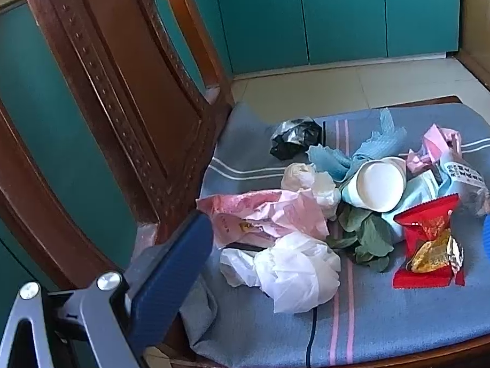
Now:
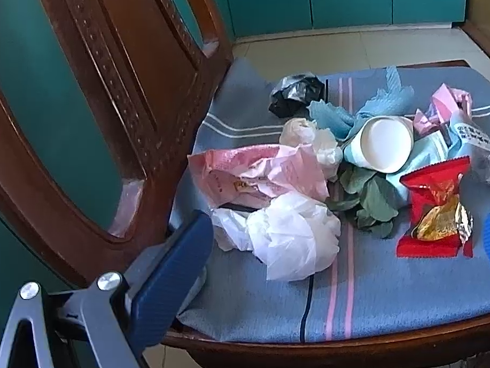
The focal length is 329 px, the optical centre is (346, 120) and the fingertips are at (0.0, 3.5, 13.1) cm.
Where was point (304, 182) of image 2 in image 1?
[306, 223]
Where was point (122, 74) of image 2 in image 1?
[134, 127]
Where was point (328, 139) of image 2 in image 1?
[326, 181]
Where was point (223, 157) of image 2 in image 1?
[230, 202]
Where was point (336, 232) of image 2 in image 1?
[337, 268]
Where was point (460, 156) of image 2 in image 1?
[450, 193]
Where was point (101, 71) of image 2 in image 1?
[114, 123]
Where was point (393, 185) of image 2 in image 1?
[388, 223]
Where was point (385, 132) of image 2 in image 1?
[379, 175]
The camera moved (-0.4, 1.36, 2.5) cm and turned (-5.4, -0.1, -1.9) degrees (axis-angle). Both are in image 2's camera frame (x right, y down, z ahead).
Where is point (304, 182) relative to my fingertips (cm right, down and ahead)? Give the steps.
Same point in image 1: (306, 223)
Lens distortion: small
Corrected for the turn = (306, 223) rotated by (5.4, 0.1, 1.9) degrees = (305, 188)
Disparity in y = 188 − 182 = 6 px, too small to triangulate
Depth by eye ≈ 29.2 cm
Right of the camera = (x − centre x) × depth ÷ focal length = (304 − 346) × 29.2 ÷ 329 = -3.7 cm
Down from the camera = (y − centre y) × depth ÷ focal length = (182 − 120) × 29.2 ÷ 329 = 5.5 cm
Offset = (right, down, depth) − fingertips = (-3.7, 5.5, 29.2) − (0.0, 3.5, 13.1) = (-3.7, 2.0, 16.1) cm
Between the fingers? no
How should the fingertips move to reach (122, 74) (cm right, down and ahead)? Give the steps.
Same point in image 1: (134, 127)
Lens distortion: too large to triangulate
Depth by eye ≈ 22.5 cm
Right of the camera ≈ -18.6 cm
Down from the camera ≈ -3.8 cm
Offset = (right, down, depth) − fingertips = (-18.6, -3.8, 22.5) − (0.0, 3.5, 13.1) = (-18.6, -7.3, 9.4) cm
Between the fingers? no
